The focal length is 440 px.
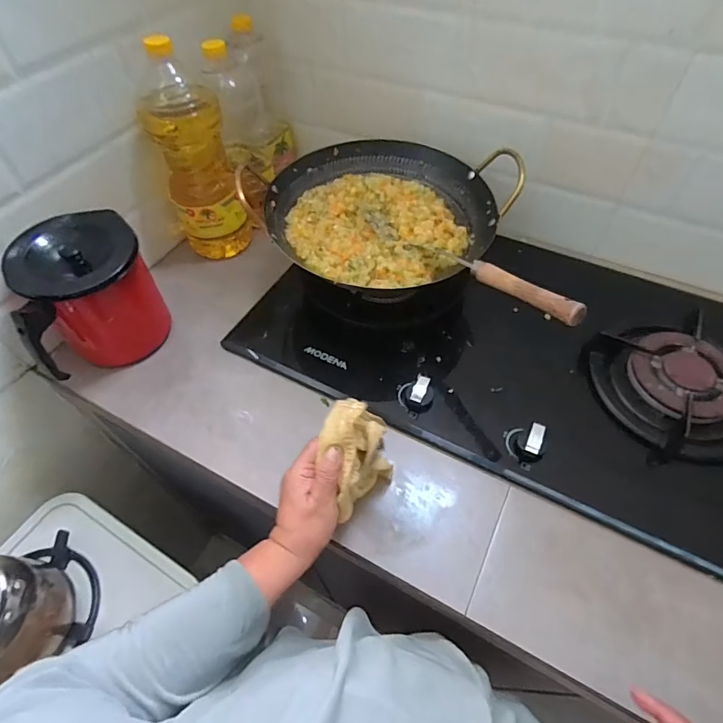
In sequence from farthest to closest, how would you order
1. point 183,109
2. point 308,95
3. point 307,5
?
point 308,95, point 307,5, point 183,109

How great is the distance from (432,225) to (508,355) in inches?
8.22

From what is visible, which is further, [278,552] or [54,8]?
[54,8]

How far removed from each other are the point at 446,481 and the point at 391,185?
16.96 inches

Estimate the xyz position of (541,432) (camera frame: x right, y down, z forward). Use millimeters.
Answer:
(208, 83, 508)

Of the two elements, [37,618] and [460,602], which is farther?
[37,618]

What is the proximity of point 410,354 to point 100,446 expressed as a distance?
0.587 metres

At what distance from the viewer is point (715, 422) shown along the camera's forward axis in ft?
1.732

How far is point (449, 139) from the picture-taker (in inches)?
26.22

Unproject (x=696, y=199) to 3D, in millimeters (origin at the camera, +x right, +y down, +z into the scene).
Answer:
(456, -220, 599)

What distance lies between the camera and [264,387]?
607 millimetres

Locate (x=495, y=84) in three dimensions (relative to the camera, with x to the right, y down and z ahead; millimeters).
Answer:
(185, -380, 604)

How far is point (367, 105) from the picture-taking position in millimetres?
727

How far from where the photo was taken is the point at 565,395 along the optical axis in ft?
1.929

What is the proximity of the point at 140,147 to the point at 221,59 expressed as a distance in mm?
176

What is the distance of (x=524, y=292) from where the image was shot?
0.461m

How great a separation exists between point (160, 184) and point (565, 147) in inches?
23.60

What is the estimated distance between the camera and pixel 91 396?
574 mm

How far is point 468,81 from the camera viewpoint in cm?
62.3

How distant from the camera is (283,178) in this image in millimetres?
638

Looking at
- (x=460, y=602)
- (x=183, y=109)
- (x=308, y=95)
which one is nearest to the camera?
(x=460, y=602)

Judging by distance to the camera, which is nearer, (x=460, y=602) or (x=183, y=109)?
(x=460, y=602)

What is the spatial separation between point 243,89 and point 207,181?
0.454ft
